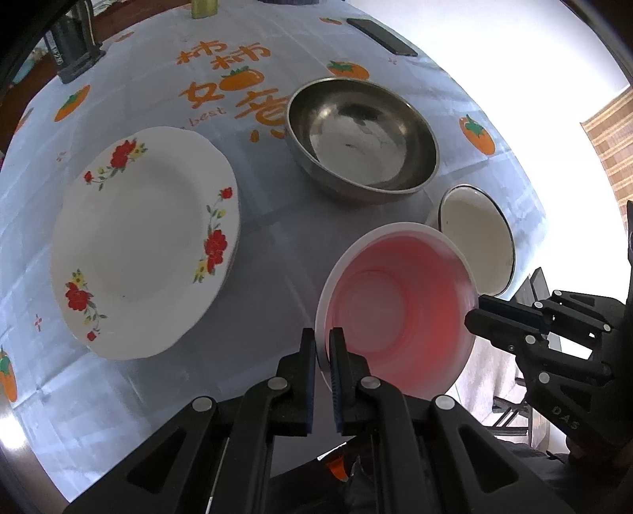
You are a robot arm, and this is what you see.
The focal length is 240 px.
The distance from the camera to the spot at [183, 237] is 6.4 in.
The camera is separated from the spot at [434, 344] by 6.3 in.
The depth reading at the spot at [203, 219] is 6.2 in.
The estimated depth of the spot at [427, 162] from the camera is 6.9 in.
